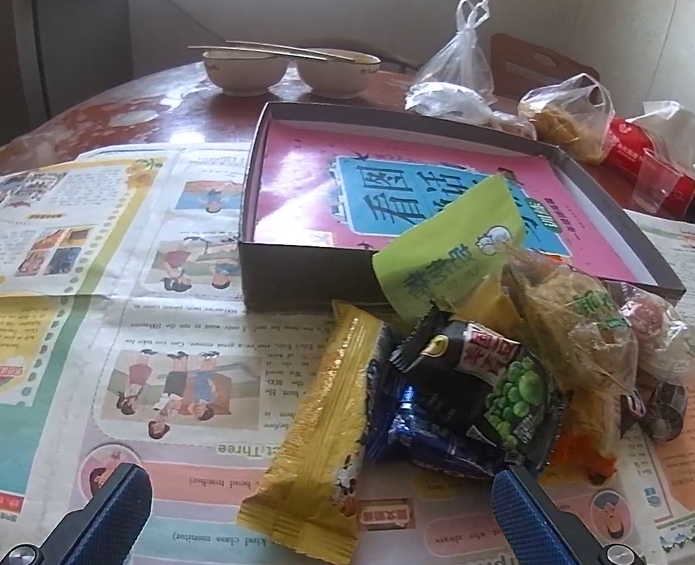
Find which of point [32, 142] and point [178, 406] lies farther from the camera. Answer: point [32, 142]
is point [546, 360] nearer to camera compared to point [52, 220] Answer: yep
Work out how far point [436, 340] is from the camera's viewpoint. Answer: approx. 5 inches
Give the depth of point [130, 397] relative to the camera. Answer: approx. 6 inches
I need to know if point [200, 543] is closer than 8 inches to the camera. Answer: yep
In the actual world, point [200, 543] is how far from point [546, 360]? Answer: approx. 6 inches
